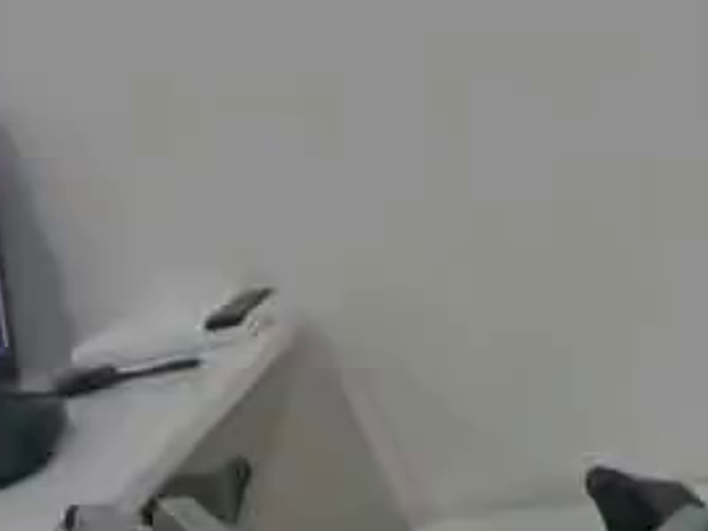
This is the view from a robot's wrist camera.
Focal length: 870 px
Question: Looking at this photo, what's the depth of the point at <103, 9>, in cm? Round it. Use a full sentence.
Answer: In this image, the depth of the point at <103, 9> is roughly 76 centimetres.

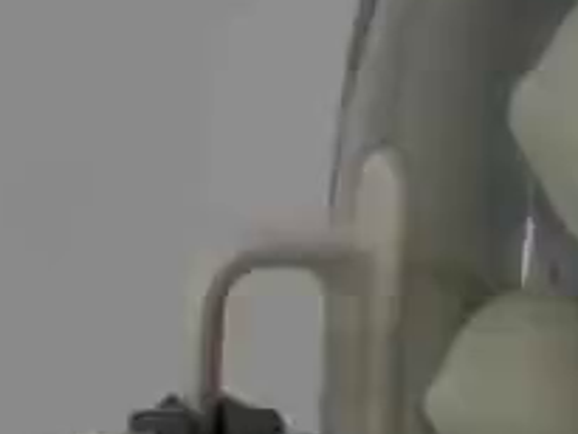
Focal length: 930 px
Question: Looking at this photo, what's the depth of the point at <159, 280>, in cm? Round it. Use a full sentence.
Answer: In this image, the depth of the point at <159, 280> is roughly 57 centimetres.

